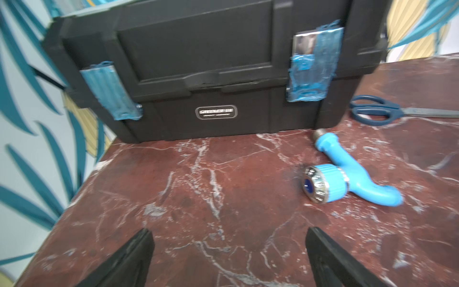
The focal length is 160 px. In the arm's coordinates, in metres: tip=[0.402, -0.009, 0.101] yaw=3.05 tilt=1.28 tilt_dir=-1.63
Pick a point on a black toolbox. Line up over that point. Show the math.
Black toolbox: pixel (211, 74)
Where the gripper would land: (240, 269)
Offset right in the picture ~ -0.019 m
Offset up in the picture ~ 0.159 m
Picture right, in the arm's axes = (cos(yaw), sin(yaw)) = (cos(3.05), sin(3.05)) = (-0.996, 0.091)
Picture up, in the arm's axes = (-sin(yaw), cos(yaw)) = (-0.091, -0.996)
Move = offset right * picture right + offset up * picture up = -0.019 * (-0.996, 0.091) + 0.159 * (-0.091, -0.996) = (0.004, -0.160) m
Target = tip + move = (0.402, -0.009) + (0.004, -0.160) = (0.406, -0.169) m
Length of the move = sqrt(0.004**2 + (-0.160)**2) = 0.160 m
Lined up before moving (within 0.02 m)? 0.160 >= 0.02, so no
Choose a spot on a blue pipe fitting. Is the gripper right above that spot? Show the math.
Blue pipe fitting: pixel (347, 173)
Where the gripper would land: (240, 269)
Offset right in the picture ~ 0.123 m
Offset up in the picture ~ 0.071 m
Picture right, in the arm's axes = (cos(yaw), sin(yaw)) = (cos(3.05), sin(3.05)) = (-0.996, 0.091)
Picture up, in the arm's axes = (-sin(yaw), cos(yaw)) = (-0.091, -0.996)
Move = offset right * picture right + offset up * picture up = 0.123 * (-0.996, 0.091) + 0.071 * (-0.091, -0.996) = (-0.129, -0.060) m
Target = tip + move = (0.402, -0.009) + (-0.129, -0.060) = (0.273, -0.069) m
Length of the move = sqrt((-0.129)**2 + (-0.060)**2) = 0.142 m
Lined up (within 0.02 m)? 0.142 >= 0.02, so no
